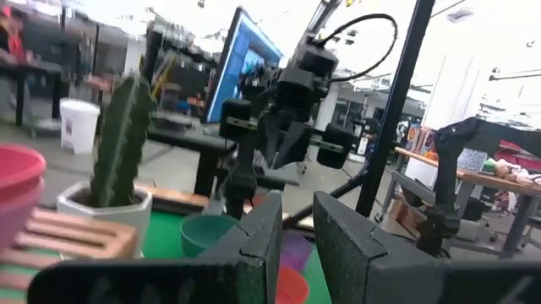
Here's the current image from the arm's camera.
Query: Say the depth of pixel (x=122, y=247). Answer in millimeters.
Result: 308 mm
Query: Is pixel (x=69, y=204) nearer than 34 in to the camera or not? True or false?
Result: true
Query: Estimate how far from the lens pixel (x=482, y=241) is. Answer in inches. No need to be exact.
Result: 109 in
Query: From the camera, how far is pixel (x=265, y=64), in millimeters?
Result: 1452 mm
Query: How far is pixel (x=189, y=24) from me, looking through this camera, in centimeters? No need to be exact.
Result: 489 cm
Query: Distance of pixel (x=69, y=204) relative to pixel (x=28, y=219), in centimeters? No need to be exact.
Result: 21 cm
